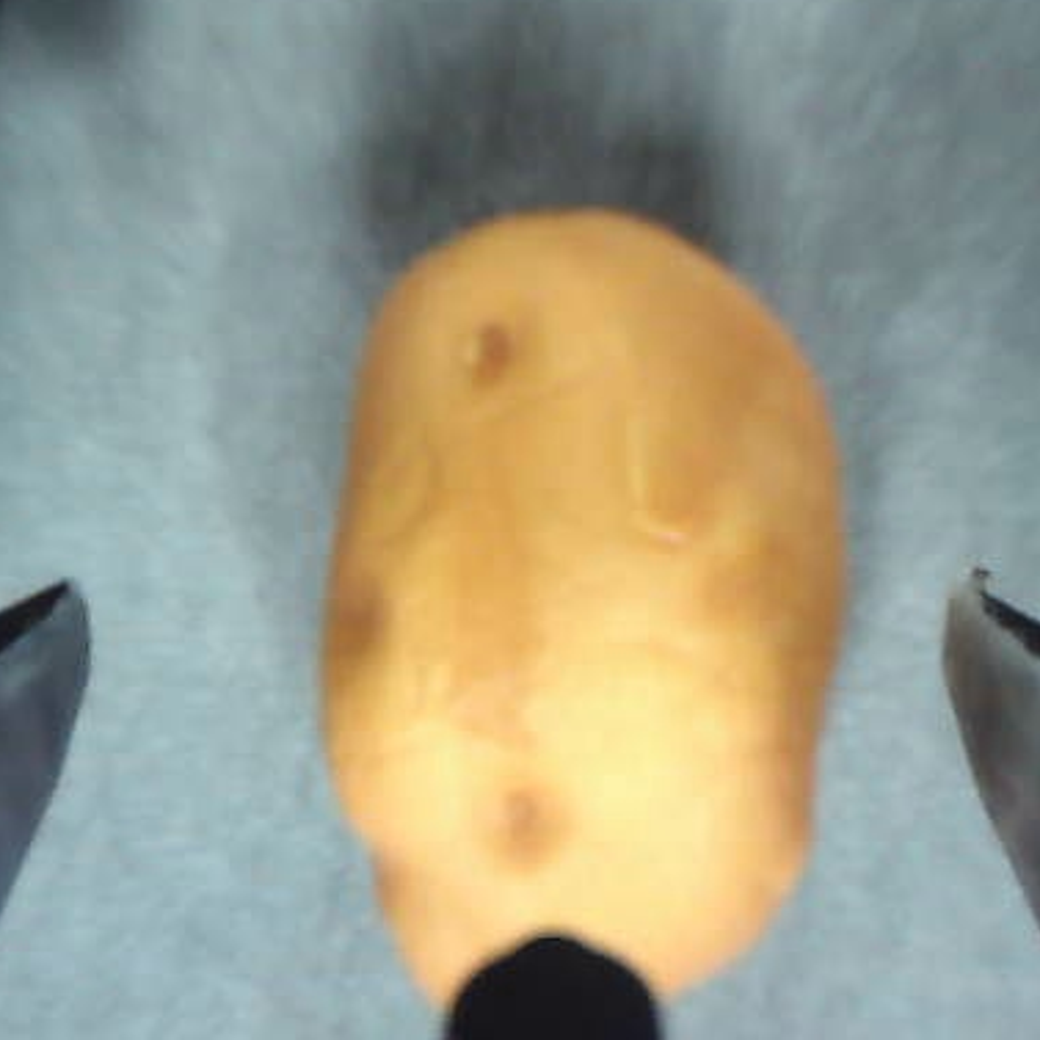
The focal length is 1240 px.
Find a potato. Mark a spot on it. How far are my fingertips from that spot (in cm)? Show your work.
Where the fingertips would meet: at (536, 614), depth: about 13.4 cm
Potato: at (586, 597), depth: about 12.6 cm
Forward = object depth - fingertip depth = 12.6 - 13.4 = -0.8 cm
Right of the fingertips: about 0.5 cm
Down from the fingertips: about -0.3 cm
Total distance = sqrt(forward^2 + right^2 + down^2) = sqrt((-0.8)^2 + 0.5^2 + (-0.3)^2) = 1.0 cm
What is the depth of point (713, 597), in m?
0.128
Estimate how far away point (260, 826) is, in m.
0.189
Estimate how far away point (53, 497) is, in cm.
19.0
